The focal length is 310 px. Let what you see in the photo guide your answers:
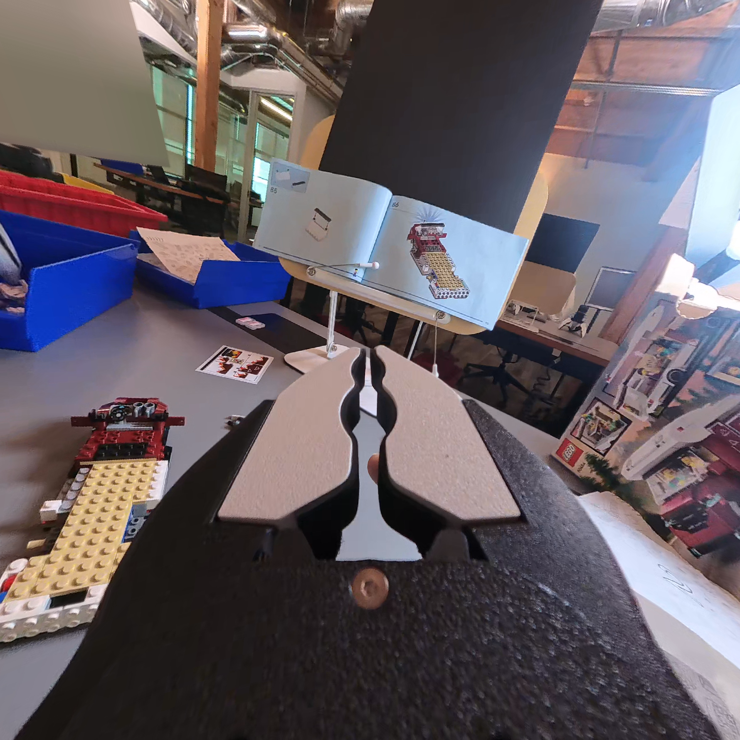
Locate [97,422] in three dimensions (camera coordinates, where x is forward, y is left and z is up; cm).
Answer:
(25.6, 22.5, -4.3)

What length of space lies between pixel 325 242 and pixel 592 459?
47.5 cm

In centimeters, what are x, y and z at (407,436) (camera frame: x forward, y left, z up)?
(8.3, -1.0, -1.8)

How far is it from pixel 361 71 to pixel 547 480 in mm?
569

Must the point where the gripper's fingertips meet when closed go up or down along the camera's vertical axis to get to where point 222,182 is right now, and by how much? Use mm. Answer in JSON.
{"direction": "up", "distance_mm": 2113}

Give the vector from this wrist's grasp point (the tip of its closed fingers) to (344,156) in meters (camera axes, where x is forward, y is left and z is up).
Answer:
(0.291, 0.036, 0.291)

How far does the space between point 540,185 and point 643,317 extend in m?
0.21

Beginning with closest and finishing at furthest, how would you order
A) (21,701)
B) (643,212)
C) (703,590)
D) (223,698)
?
1. (223,698)
2. (21,701)
3. (703,590)
4. (643,212)

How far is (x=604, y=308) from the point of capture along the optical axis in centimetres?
245.8

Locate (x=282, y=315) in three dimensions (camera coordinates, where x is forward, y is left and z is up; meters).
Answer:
(0.734, 0.206, 0.130)

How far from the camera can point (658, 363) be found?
1.216ft

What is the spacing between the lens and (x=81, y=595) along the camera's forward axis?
177 mm

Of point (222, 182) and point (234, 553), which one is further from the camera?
point (222, 182)

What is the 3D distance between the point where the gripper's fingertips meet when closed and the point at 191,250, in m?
0.76

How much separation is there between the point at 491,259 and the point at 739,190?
1.011ft

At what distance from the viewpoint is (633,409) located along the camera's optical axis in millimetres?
389

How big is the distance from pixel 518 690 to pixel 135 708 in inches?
1.89

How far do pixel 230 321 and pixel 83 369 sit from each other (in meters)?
0.27

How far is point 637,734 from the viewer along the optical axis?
0.04 meters

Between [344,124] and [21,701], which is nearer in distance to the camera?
[21,701]

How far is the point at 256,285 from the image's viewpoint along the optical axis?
28.76 inches

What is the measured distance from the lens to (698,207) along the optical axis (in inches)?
15.34

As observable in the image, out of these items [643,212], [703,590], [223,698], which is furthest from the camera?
[643,212]

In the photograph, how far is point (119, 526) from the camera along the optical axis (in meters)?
0.20

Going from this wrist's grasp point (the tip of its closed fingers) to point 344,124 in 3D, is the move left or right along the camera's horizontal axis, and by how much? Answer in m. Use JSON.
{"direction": "left", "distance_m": 0.036}

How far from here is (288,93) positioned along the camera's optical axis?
14.552ft

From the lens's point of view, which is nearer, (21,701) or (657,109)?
(21,701)
